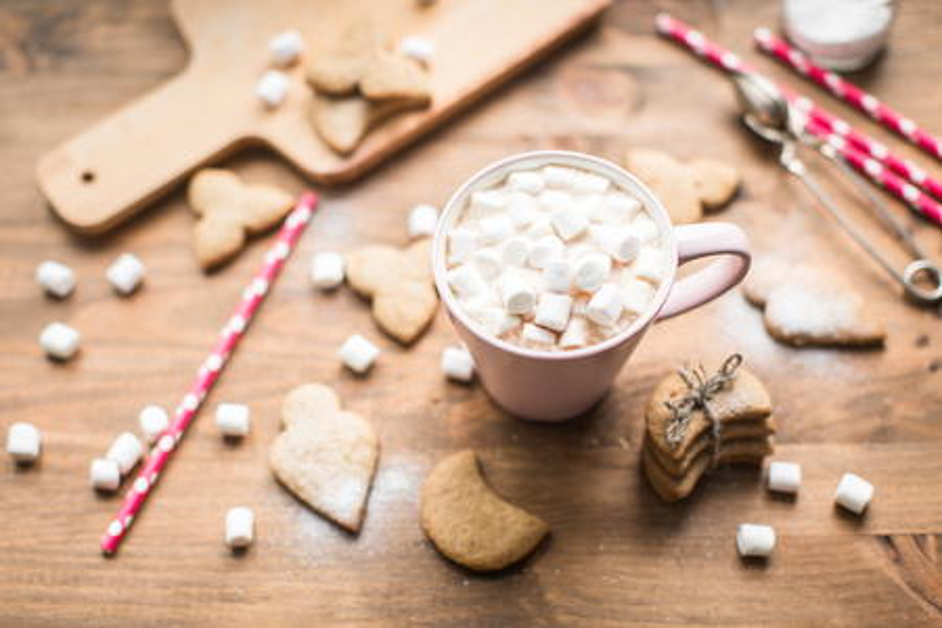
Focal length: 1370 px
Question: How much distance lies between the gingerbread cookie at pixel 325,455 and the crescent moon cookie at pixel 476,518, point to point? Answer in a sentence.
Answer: distance from the gingerbread cookie at pixel 325,455 to the crescent moon cookie at pixel 476,518 is roughly 6.7 cm

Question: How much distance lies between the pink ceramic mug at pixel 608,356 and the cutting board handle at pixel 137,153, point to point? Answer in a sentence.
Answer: distance from the pink ceramic mug at pixel 608,356 to the cutting board handle at pixel 137,153 is roughly 24.4 cm

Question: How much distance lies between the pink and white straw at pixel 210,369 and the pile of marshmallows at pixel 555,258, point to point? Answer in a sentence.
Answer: distance from the pink and white straw at pixel 210,369 to the pile of marshmallows at pixel 555,258 is roughly 16.6 cm

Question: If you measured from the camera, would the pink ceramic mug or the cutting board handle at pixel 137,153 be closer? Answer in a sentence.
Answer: Of the pink ceramic mug and the cutting board handle at pixel 137,153, the one in front from the camera's view is the pink ceramic mug.

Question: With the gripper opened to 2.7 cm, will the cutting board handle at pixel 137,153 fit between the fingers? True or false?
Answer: False

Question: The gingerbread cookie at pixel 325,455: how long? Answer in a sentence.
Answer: The true length of the gingerbread cookie at pixel 325,455, not its pixel size, is 6.2 cm.

